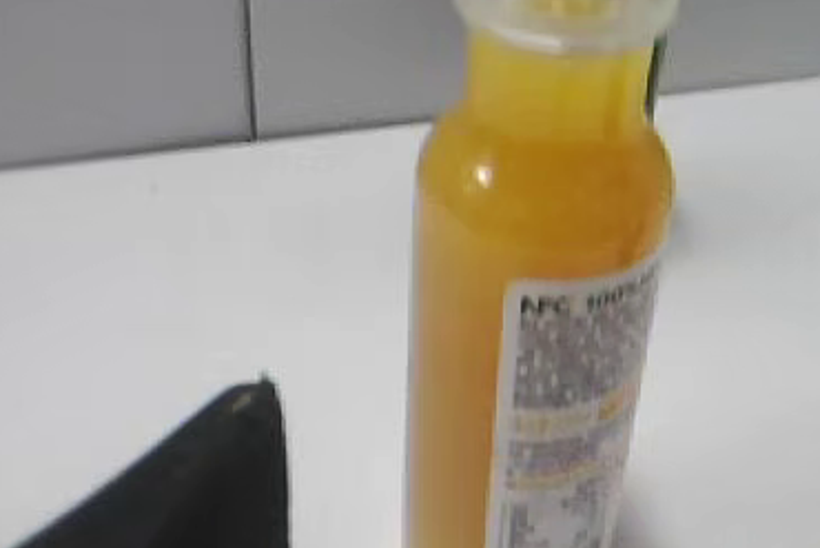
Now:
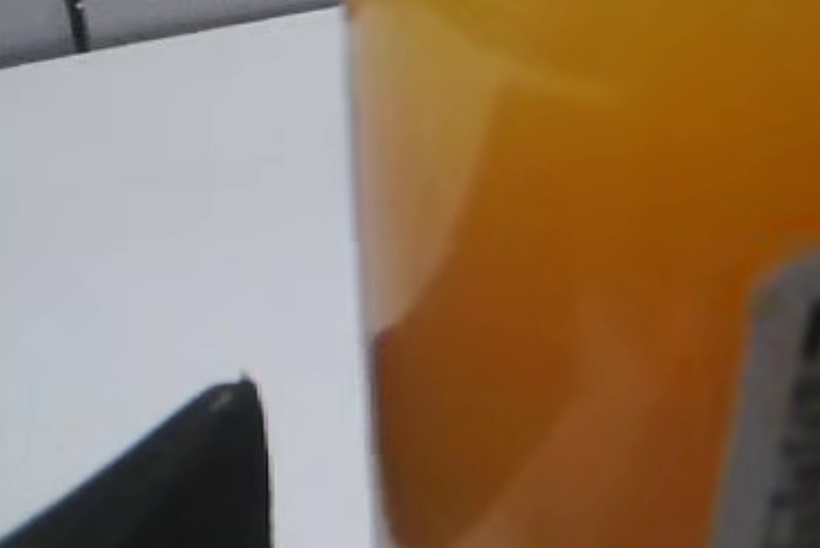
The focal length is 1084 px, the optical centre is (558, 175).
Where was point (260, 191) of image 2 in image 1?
[355, 247]
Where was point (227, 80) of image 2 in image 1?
[341, 171]
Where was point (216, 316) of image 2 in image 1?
[322, 319]
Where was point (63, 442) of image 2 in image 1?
[233, 379]
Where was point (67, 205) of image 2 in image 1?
[239, 243]
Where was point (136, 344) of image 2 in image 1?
[276, 330]
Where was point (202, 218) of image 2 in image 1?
[319, 260]
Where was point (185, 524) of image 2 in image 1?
on the gripper
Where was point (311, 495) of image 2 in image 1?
[366, 423]
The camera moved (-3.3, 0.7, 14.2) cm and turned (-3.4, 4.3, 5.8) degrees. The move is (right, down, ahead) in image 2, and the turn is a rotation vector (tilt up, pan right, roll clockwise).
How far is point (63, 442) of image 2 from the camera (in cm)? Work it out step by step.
Match in image 1: (233, 379)
Lens distortion: small
With the camera's turn undone = (233, 379) rotated by (3.4, -4.3, -5.8) degrees = (166, 354)
Shift in x = 166 - 63 = 103 px
Pixels from centre = 166 - 558 = -392 px
Depth = (focal length × move right - pixels from centre × move ahead) / shift = (1084 × (-3.3) - (-392) × 14.2) / 103 = (-3577.2 - (-5566.4)) / 103 = 1989.2 / 103 = 19.3 cm
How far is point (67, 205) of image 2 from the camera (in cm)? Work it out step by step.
Match in image 1: (239, 243)
Lens distortion: small
With the camera's turn undone = (239, 243) rotated by (3.4, -4.3, -5.8) degrees = (155, 216)
Shift in x = 155 - 67 = 88 px
Pixels from centre = 155 - 558 = -403 px
Depth = (focal length × move right - pixels from centre × move ahead) / shift = (1084 × (-3.3) - (-403) × 14.2) / 88 = (-3577.2 - (-5722.6)) / 88 = 2145.4 / 88 = 24.4 cm
